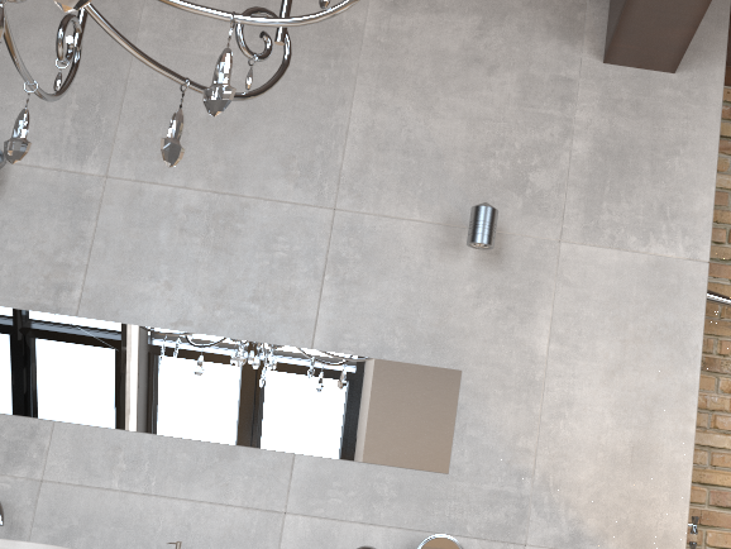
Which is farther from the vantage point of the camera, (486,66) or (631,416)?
(486,66)

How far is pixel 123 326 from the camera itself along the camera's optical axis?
13.8ft

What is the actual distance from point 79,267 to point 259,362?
761 millimetres

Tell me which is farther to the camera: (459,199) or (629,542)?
(459,199)

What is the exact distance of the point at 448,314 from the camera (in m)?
4.18

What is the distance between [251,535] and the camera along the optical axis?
404 centimetres

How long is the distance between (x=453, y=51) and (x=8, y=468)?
2.26m

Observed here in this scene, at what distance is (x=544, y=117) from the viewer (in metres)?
4.33

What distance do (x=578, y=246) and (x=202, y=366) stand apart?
1.47m

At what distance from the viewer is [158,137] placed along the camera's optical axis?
4.35 m

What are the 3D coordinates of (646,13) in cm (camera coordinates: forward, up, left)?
(399, 95, -102)

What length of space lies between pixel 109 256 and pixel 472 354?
4.57 ft

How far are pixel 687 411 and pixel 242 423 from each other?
1632 mm

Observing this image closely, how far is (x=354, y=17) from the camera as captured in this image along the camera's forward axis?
174 inches

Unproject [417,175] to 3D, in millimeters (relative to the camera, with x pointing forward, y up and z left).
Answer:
(4290, 381, -202)

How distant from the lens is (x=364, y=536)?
4026 mm

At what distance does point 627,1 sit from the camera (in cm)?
395

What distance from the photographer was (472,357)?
4142 millimetres

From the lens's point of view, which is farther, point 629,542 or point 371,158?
point 371,158

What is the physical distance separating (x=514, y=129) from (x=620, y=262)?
660 mm

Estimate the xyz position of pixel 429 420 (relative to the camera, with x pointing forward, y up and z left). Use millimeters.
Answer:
(4096, -532, -234)
